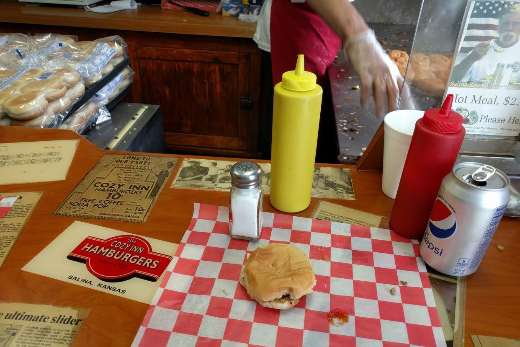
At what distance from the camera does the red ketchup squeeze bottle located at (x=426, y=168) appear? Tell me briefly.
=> About 23.5 in from the camera.
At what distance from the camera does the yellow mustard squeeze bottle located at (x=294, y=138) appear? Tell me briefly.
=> About 24.8 in from the camera.
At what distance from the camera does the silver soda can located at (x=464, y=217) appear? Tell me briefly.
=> About 21.3 in from the camera.
